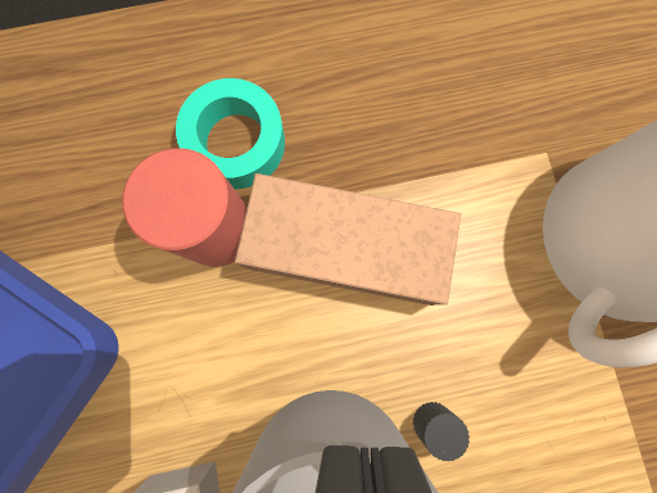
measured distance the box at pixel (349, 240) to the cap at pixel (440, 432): 9.2 cm
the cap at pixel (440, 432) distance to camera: 17.7 cm
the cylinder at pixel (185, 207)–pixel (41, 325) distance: 11.5 cm
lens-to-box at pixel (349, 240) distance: 18.0 cm
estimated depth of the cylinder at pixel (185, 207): 15.0 cm
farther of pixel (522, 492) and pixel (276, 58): pixel (276, 58)
